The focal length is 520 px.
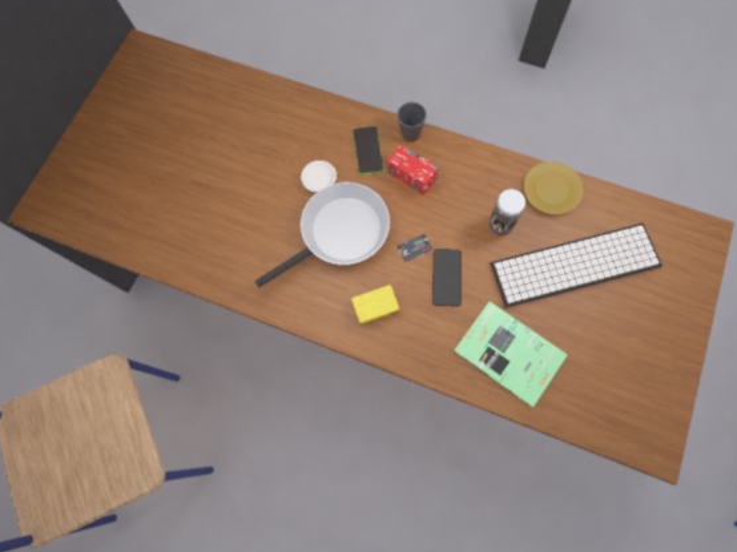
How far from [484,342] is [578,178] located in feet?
1.779

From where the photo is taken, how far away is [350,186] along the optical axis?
4.761ft

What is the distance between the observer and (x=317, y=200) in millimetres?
1449

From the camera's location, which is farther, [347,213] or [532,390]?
[347,213]

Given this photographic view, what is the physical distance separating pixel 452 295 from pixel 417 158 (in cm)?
39.0

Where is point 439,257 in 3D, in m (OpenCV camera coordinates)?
(0.192, -0.050, 1.402)

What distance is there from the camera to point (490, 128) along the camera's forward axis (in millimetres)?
2343

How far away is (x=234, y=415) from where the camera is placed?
2011 millimetres

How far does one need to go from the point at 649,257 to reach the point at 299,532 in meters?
1.481

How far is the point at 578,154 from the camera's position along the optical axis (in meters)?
2.279

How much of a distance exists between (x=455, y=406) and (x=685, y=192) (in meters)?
1.354

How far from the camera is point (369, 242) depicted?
143.1 cm

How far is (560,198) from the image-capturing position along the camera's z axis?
1441 millimetres

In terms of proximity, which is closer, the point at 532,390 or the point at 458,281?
the point at 532,390

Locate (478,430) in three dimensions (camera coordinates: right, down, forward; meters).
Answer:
(0.414, 0.582, 1.944)

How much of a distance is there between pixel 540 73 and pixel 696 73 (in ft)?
2.332

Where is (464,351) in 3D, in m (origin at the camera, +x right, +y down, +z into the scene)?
(0.246, 0.193, 1.318)

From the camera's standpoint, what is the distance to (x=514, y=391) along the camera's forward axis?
1.280 m

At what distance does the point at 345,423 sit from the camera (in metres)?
1.979

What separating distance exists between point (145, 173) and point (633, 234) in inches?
54.57
